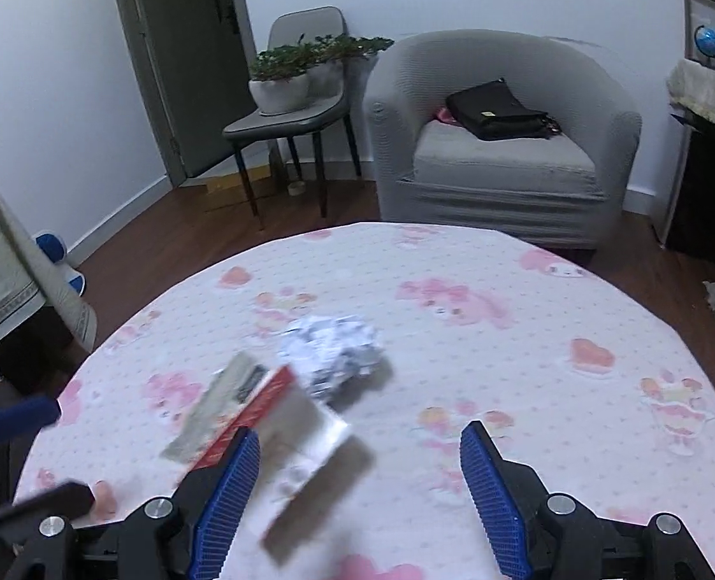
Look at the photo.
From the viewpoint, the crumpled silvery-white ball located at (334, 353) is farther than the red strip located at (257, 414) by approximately 3.6 cm.
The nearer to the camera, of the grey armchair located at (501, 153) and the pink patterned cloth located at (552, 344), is the pink patterned cloth.
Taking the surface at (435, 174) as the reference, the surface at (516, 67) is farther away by 15.2 cm.
